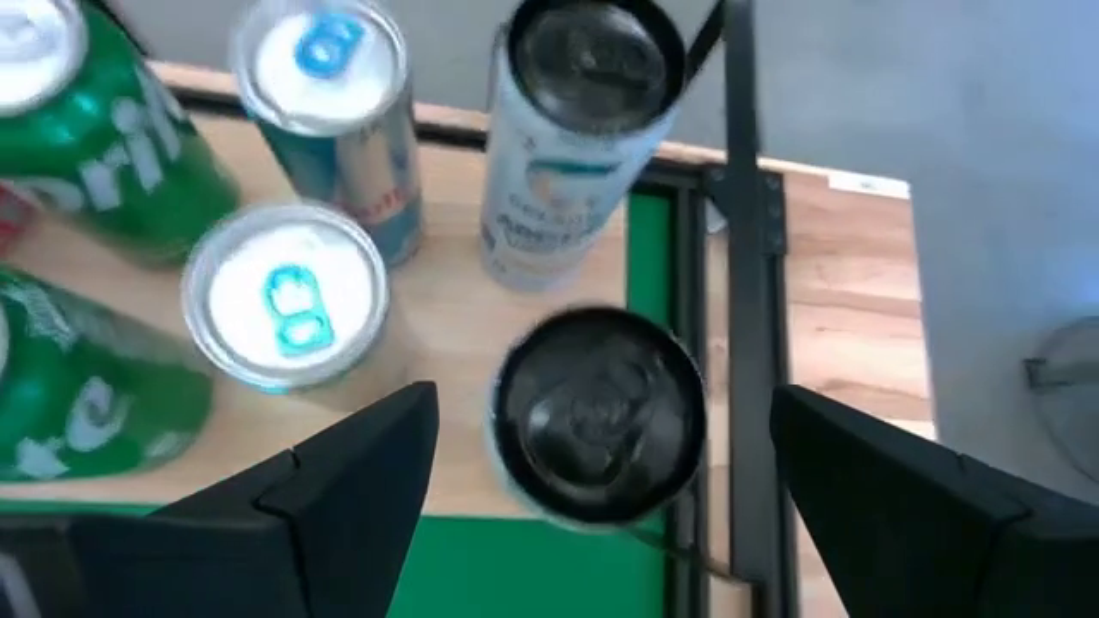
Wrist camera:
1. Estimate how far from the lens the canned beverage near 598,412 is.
roughly 13.4 centimeters
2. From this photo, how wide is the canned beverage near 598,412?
roughly 5.1 centimeters
